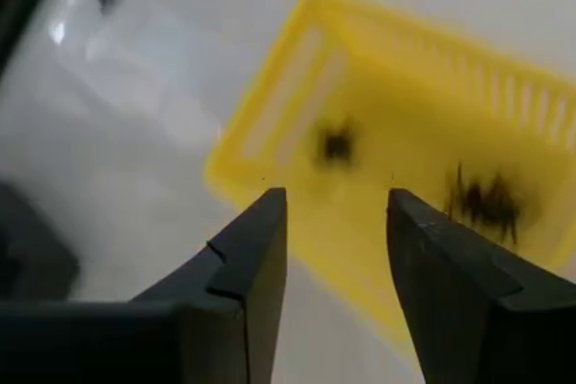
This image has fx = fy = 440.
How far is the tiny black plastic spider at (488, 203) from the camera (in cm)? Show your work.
Physical span ≈ 3.1 cm
Edges: (452, 194), (519, 212)
Span in the image = √((519 - 452)² + (212 - 194)²) = 69 px
Distance = focal length × physical span / span in the image = 440 × 3.1 / 69 = 19.8 cm
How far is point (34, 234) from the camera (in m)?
0.317
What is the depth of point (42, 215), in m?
0.365
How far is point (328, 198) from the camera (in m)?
0.244
